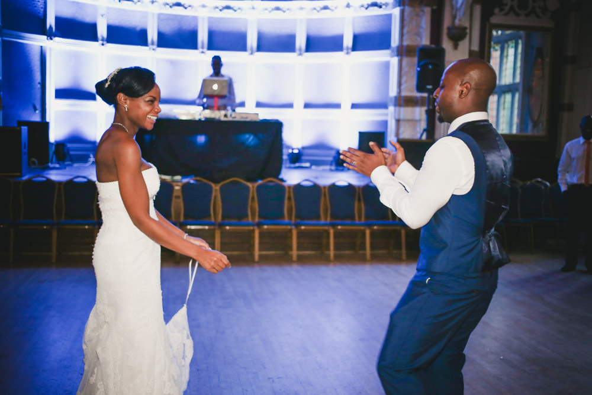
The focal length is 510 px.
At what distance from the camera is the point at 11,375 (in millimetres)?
2959

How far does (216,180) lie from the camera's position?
686 cm

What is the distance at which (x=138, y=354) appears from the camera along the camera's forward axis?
1984mm

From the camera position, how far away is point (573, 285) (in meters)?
5.29

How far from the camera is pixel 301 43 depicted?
11.2m

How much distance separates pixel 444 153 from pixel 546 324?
2961 millimetres

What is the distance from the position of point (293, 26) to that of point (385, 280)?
7540 mm

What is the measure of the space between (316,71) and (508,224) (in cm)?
588

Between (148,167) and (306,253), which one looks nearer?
(148,167)

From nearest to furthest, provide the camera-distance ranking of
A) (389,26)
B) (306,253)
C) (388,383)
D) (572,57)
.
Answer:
(388,383) → (306,253) → (572,57) → (389,26)

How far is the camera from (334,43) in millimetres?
11117

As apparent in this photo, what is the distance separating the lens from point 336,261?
623cm

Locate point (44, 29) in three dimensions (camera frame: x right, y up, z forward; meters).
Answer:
(-4.97, 3.32, 10.15)

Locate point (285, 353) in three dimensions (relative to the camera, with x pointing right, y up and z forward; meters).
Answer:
(-0.07, -1.03, 3.41)

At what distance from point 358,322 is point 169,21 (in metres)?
9.00

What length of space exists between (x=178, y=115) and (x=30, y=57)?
4.89 meters

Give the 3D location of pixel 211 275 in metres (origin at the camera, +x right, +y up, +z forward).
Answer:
(-0.91, -0.83, 5.49)

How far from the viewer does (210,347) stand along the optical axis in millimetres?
3482

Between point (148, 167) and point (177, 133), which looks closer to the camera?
point (148, 167)

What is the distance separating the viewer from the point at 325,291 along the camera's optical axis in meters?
4.92

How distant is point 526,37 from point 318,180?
439cm

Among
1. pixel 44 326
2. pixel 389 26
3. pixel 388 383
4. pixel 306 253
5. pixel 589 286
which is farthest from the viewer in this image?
pixel 389 26

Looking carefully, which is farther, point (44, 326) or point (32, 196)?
point (32, 196)
